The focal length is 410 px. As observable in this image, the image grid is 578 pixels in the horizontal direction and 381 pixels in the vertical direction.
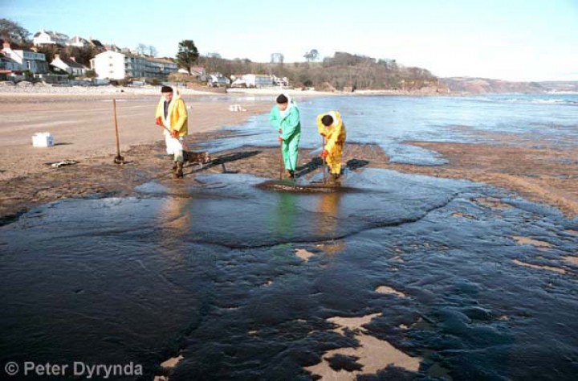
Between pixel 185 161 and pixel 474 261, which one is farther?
pixel 185 161

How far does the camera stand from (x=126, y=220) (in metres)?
6.04

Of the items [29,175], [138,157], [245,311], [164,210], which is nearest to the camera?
[245,311]

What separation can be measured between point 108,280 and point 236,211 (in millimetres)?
2721

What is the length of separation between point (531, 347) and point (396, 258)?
1828 mm

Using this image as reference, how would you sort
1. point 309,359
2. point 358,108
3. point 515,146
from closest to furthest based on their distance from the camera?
point 309,359 → point 515,146 → point 358,108

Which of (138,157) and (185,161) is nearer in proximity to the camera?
(185,161)

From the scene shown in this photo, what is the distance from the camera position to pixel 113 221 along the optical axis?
5992 millimetres

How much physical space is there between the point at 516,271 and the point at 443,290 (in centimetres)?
113

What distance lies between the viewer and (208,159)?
388 inches

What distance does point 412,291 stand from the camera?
407 centimetres

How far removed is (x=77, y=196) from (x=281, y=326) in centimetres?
544

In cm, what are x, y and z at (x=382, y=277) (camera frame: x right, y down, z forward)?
(100, 93, 437)

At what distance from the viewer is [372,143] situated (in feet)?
49.7

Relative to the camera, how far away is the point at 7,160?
9938mm

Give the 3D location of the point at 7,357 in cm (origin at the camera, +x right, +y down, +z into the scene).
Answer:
(-205, 121, 297)

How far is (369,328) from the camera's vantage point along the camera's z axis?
3.45 meters

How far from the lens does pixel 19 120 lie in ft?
62.8

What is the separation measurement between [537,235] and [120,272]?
215 inches

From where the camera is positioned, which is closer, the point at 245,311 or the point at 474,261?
the point at 245,311

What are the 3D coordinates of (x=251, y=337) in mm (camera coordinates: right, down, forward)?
(-299, 1179, 3256)

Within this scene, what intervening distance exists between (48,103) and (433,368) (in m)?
38.1

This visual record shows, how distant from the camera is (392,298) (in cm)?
394
